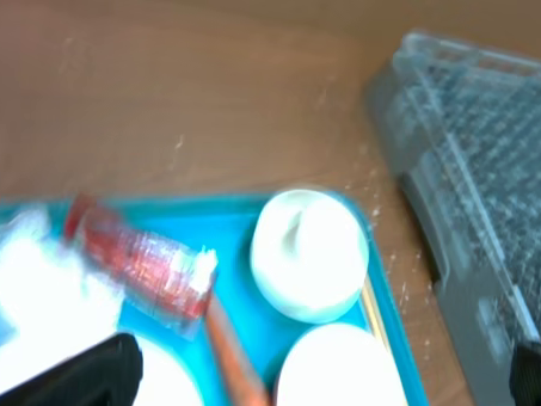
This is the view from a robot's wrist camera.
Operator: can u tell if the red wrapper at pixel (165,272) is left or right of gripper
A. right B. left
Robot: B
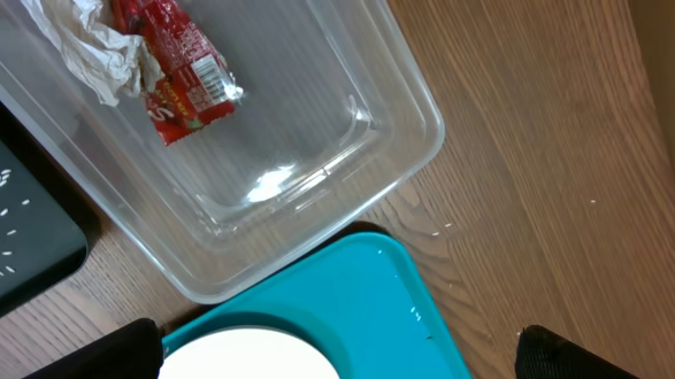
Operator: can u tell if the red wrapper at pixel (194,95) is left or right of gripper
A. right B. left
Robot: B
